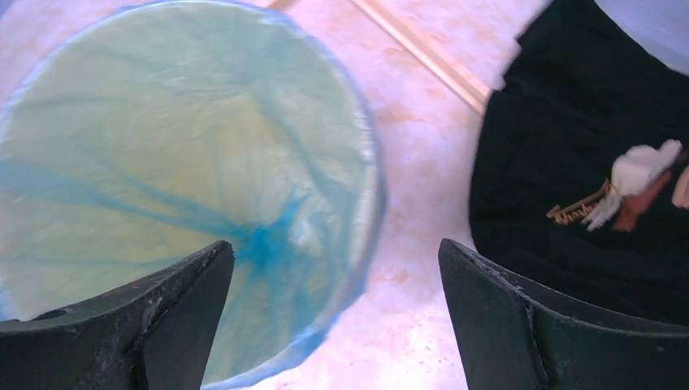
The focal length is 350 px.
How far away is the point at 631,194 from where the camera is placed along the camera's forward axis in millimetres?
364

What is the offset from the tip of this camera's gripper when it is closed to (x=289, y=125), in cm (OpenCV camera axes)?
(-3.8, -7.6, 12.1)

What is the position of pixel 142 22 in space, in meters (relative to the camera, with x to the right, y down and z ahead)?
(-0.134, -0.116, 0.230)

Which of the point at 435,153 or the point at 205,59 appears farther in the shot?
the point at 435,153

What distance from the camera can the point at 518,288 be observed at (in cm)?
9.3

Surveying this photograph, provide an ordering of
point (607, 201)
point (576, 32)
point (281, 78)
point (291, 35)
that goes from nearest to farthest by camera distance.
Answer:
1. point (291, 35)
2. point (281, 78)
3. point (607, 201)
4. point (576, 32)

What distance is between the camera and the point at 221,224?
383mm

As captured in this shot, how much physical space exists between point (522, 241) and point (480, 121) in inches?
6.45

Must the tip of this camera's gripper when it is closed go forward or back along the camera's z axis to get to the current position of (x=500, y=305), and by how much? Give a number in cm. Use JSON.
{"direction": "back", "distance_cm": 5.7}

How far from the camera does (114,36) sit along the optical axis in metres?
0.23

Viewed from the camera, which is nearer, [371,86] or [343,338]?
[343,338]

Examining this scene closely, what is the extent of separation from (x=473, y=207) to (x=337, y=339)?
0.743 feet

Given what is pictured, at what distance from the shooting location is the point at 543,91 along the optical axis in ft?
1.38

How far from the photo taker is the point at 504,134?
1.334 feet

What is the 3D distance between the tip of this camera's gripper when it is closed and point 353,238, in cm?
5.4

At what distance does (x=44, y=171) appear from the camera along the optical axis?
0.23m

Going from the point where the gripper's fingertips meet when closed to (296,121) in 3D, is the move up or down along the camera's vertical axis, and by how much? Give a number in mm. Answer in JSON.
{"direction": "up", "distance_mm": 77}

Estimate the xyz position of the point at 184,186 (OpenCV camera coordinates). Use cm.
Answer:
(-15.1, -1.0, 33.0)

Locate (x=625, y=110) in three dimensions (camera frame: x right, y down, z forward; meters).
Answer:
(0.353, -0.110, 0.436)

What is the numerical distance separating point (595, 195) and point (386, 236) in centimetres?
24.0

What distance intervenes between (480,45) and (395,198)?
243mm

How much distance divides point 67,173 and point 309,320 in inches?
7.74

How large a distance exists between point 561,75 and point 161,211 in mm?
474

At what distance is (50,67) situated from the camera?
217mm

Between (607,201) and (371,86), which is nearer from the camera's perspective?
(607,201)

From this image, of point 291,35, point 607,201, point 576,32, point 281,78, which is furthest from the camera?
point 576,32

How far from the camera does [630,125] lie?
16.85 inches
